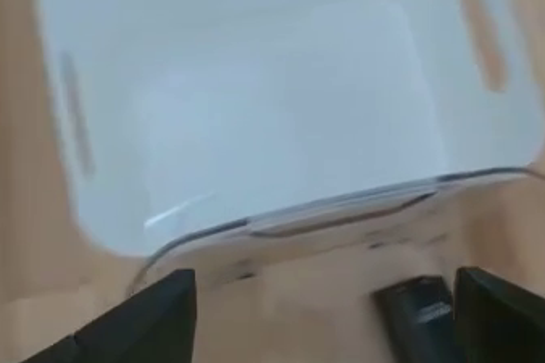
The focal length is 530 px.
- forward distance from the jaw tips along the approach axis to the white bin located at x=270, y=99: 19.5 centimeters.
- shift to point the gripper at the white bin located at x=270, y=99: Left 1.7 centimeters; up 0.7 centimeters.
